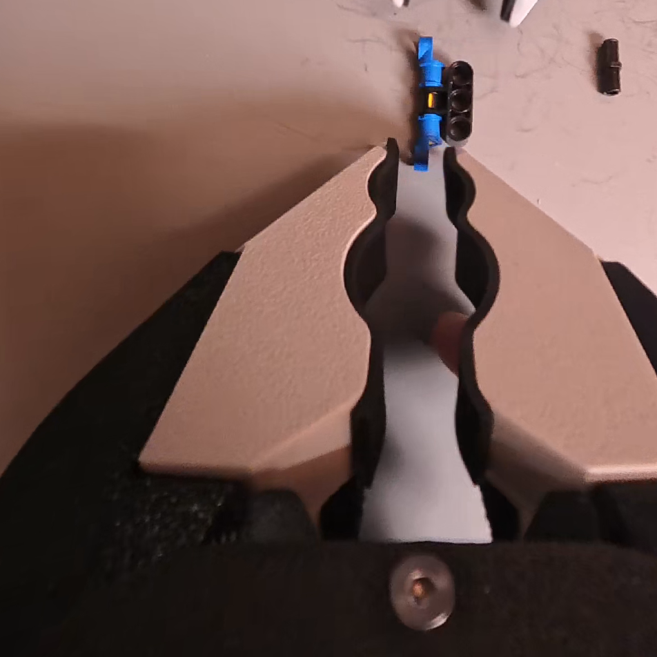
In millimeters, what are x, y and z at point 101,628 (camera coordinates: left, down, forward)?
(18, 24, 58)

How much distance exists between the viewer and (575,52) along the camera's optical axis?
14.1cm

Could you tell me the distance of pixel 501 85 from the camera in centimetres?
14.5

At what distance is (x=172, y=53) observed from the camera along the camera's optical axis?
0.16m

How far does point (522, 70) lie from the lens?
14.4 centimetres

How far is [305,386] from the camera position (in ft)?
0.26

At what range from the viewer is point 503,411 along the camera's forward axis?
7.1 cm

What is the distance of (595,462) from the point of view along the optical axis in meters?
0.07

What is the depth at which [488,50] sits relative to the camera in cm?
14.5

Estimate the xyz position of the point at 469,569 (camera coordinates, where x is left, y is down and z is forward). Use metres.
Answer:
(-0.014, 0.021, 0.056)

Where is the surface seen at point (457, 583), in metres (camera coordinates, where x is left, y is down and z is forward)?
(-0.013, 0.022, 0.056)

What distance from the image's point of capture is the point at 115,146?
0.535ft
